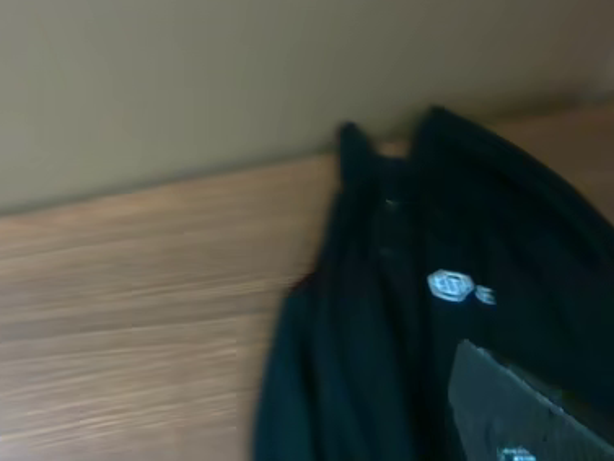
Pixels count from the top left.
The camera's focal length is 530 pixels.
When the dark cloth near (x=461, y=209) is dragged toward the photo's centre, which side of it trails, right or left? right
From the camera's view, to which side is the small white logo near (x=451, y=285) displaced from the gripper, right or left? right
Would a gripper starting at the right edge of the image have more or less risk of hitting the small white logo near (x=451, y=285) than one at the left edge? more
